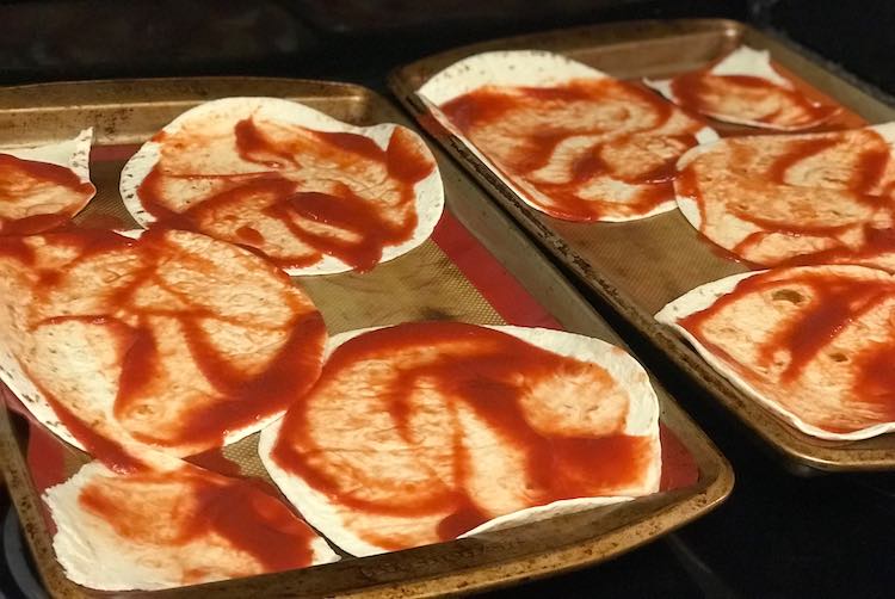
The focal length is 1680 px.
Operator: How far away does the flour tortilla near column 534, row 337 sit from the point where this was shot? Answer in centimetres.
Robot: 87.8
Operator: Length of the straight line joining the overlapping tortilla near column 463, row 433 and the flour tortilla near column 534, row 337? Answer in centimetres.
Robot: 8.2
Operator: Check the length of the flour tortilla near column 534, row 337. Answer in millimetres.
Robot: 184
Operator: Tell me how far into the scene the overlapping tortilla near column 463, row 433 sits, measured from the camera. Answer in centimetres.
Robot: 82.3
